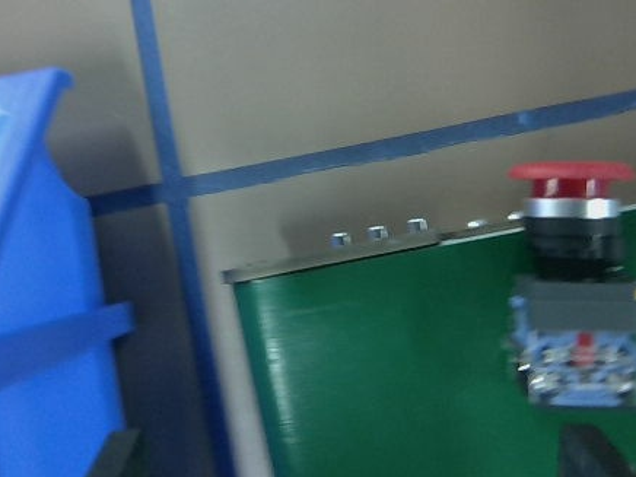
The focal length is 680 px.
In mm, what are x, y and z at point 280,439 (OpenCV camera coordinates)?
(-14, 72, 248)

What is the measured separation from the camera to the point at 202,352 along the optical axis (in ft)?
1.05

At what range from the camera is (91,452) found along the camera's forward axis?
270 mm

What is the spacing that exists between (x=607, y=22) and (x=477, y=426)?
0.19 meters

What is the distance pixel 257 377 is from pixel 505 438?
0.09 meters

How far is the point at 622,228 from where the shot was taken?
24.0 centimetres

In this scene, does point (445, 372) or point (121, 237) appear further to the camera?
point (121, 237)

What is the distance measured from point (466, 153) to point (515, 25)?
2.49 inches

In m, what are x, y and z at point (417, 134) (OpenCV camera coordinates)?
(0.046, -0.048, 0.312)

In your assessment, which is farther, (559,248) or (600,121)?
(600,121)

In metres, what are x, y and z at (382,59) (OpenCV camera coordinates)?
(0.030, -0.084, 0.313)

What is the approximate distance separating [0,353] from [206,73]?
0.551 ft

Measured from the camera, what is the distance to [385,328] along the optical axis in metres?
0.24

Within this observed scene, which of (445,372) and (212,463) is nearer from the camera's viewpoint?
(445,372)

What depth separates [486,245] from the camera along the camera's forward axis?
0.24 meters

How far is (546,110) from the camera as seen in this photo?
30.9cm

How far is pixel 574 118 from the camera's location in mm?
308

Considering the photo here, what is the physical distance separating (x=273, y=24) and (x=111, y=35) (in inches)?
3.13

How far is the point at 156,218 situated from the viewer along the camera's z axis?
32.0 centimetres

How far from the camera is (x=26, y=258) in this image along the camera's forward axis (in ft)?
0.79

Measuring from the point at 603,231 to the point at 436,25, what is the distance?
13.0 cm
